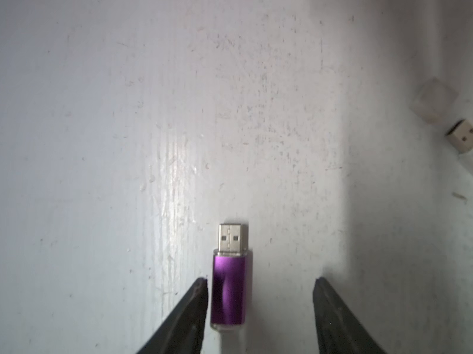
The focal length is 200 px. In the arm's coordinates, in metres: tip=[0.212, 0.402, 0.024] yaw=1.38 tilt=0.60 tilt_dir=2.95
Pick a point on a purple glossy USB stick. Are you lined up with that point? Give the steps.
Purple glossy USB stick: at (227, 294)
Spot straight below the gripper: (261, 279)
Gap right in the picture ≈ -0.017 m
Gap up in the picture ≈ -0.003 m
Picture right, in the arm's axes = (cos(yaw), sin(yaw)) = (cos(1.38), sin(1.38)) = (0.190, 0.982)
Picture up, in the arm's axes = (-sin(yaw), cos(yaw)) = (-0.982, 0.190)
Move = gap right · picture right + gap up · picture up = -0.017 · (0.190, 0.982) + (-0.003) · (-0.982, 0.190) = (0.000, -0.017) m
New position = tip + move = (0.212, 0.402) + (0.000, -0.017) = (0.212, 0.385) m
Distance to move = √(0.000² + (-0.017)²) = 0.017 m
Lined up (within 0.02 m)? 0.017 < 0.02, so yes
